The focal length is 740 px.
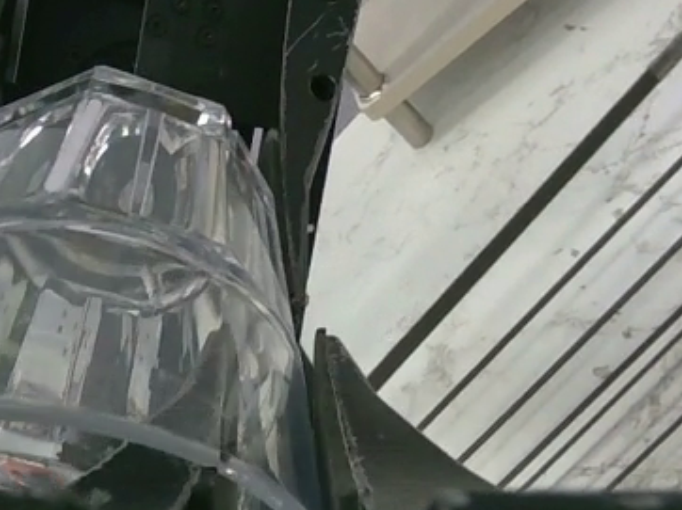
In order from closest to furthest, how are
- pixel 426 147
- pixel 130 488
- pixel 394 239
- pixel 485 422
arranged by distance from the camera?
1. pixel 130 488
2. pixel 485 422
3. pixel 394 239
4. pixel 426 147

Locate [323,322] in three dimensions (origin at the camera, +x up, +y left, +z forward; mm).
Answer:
(-54, 15, 588)

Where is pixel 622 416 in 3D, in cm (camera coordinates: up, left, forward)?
(-8.1, -14.0, 37.7)

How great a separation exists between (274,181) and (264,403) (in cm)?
8.2

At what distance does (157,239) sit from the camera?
10.7cm

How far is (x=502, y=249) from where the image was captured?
1.102ft

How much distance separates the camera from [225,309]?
4.17 inches

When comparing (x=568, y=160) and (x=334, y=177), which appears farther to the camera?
(x=334, y=177)

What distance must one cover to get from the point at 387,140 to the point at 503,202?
18.3 centimetres

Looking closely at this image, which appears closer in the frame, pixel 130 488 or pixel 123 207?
pixel 130 488

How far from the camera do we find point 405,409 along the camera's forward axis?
0.479m

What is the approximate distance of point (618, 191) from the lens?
1.514 ft

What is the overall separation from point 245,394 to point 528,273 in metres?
0.390

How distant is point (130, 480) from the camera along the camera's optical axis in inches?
3.05

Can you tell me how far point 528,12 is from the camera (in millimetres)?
638

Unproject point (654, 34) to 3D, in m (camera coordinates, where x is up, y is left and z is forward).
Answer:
(0.152, -0.216, 0.518)

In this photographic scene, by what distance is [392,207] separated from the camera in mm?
614

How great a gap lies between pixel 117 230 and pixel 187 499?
0.048 meters

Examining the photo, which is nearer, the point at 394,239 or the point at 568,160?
the point at 568,160

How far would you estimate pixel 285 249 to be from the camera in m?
0.154

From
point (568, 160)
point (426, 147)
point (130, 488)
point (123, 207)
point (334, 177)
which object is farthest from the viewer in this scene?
point (334, 177)

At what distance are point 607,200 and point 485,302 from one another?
0.098m

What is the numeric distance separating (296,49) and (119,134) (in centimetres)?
8.5
